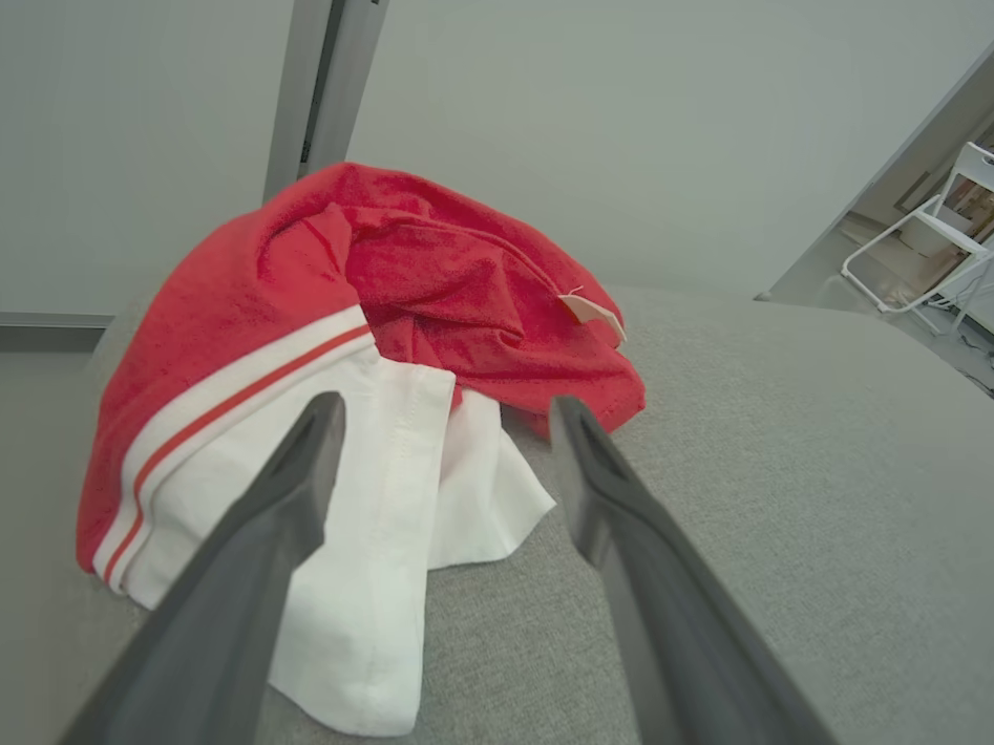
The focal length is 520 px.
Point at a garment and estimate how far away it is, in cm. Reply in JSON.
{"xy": [374, 292], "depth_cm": 22.8}
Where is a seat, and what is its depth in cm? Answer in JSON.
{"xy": [976, 164], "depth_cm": 191.0}
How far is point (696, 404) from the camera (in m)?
0.34
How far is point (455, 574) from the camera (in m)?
0.20
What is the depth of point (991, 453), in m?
0.47
